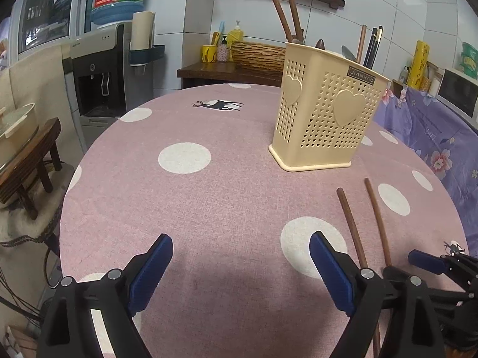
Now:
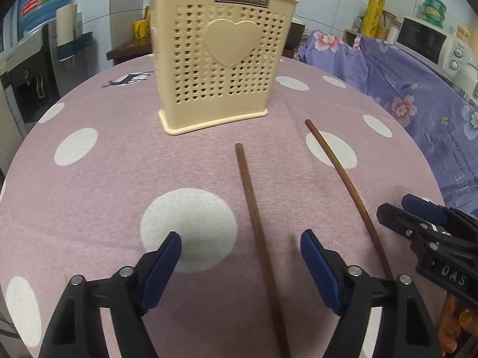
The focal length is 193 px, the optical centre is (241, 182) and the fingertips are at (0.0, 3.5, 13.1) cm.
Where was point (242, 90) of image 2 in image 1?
[342, 145]
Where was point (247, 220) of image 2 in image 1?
[352, 244]
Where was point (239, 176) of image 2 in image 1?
[343, 213]
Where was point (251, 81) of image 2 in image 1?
[349, 138]
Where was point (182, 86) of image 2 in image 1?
[308, 134]
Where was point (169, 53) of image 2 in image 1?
[310, 107]
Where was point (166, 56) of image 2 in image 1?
[307, 109]
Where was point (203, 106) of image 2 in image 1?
[315, 153]
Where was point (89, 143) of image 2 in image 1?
[203, 159]
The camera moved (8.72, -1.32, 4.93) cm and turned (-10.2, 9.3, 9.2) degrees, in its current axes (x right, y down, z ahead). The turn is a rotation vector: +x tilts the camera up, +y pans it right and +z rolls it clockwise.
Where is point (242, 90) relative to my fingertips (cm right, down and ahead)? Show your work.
Same point in image 1: (342, 145)
Lens distortion: too large to triangulate
Depth: about 19.4 cm
Right of the camera: about 0.2 cm
Down from the camera: about -10.0 cm
Offset = (right, down, depth) - fingertips = (0.2, -10.0, 19.4) - (0.0, 3.5, 13.1) = (0.2, -13.5, 6.3) cm
Between the fingers? no
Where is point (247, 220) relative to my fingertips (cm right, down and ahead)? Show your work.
Same point in image 1: (352, 244)
Lens distortion: too large to triangulate
Depth: about 14.2 cm
Right of the camera = (x - centre x) * depth / focal length = (247 - 241) * 14.2 / 193 = 0.4 cm
Down from the camera = (y - centre y) * depth / focal length = (220 - 182) * 14.2 / 193 = 2.8 cm
Offset = (right, down, depth) - fingertips = (0.4, 2.8, 14.2) - (0.0, 3.5, 13.1) = (0.4, -0.7, 1.1) cm
Between the fingers? maybe
